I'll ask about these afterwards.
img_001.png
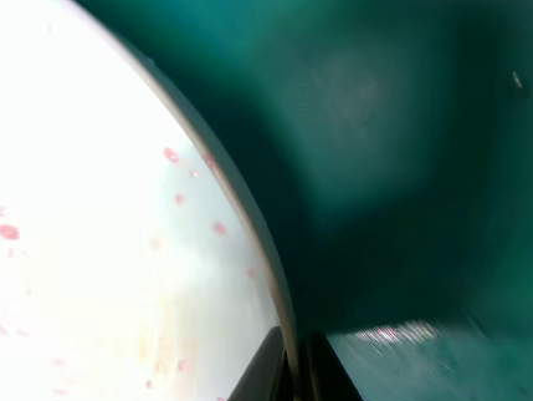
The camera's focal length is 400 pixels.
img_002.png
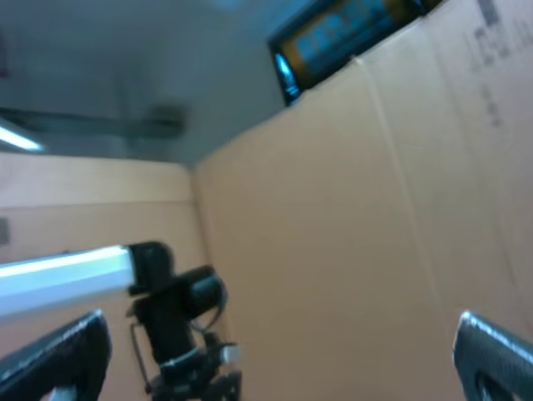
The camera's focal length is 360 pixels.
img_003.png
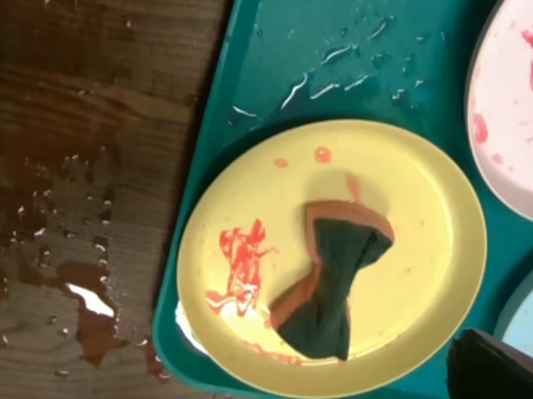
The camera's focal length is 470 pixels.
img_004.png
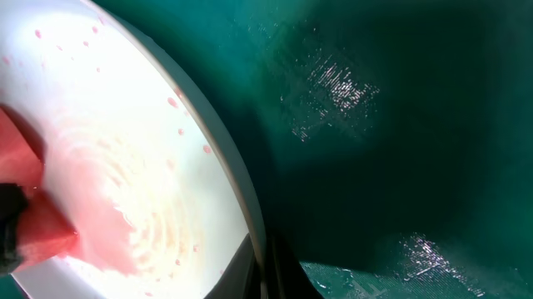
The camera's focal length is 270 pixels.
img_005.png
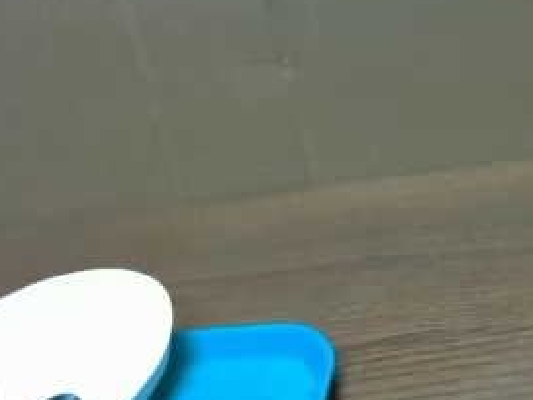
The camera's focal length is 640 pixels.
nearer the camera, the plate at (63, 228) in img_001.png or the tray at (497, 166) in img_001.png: The tray
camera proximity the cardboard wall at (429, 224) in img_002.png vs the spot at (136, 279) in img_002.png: The spot at (136, 279) in img_002.png
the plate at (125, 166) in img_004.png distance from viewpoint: 11.5 cm
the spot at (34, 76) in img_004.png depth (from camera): 12.1 cm
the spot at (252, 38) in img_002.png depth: 167.6 cm
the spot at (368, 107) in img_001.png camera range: 8.4 cm
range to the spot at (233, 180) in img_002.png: 101.3 cm
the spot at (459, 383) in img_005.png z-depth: 34.7 cm
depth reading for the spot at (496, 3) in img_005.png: 52.9 cm
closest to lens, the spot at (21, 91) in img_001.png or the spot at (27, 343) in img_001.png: The spot at (21, 91) in img_001.png
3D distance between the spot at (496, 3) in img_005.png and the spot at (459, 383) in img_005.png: 34.4 cm
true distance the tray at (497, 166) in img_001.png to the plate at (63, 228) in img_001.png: 11.4 cm
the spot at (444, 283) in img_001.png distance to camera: 9.0 cm
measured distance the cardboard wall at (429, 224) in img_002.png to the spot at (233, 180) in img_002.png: 54.1 cm
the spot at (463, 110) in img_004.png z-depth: 6.4 cm
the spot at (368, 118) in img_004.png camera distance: 7.4 cm
